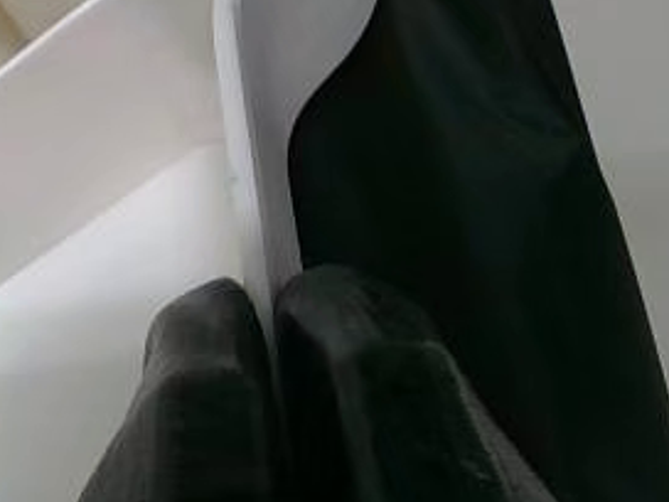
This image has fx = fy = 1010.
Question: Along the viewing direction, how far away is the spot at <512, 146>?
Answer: 5.4 inches

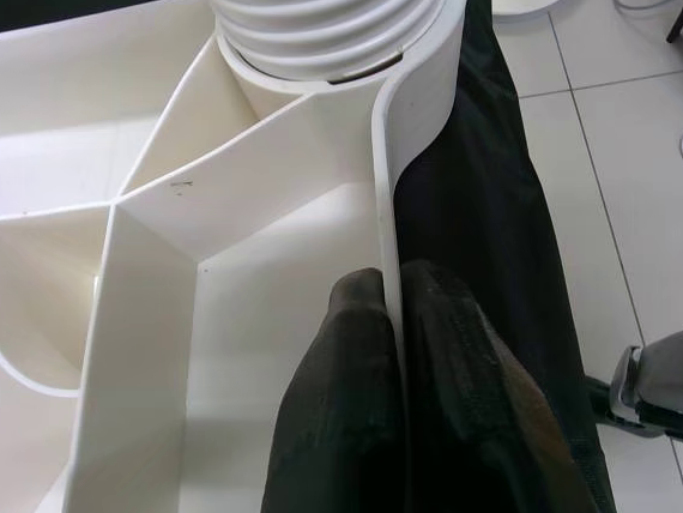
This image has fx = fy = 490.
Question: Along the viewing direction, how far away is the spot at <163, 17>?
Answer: 5.4 inches

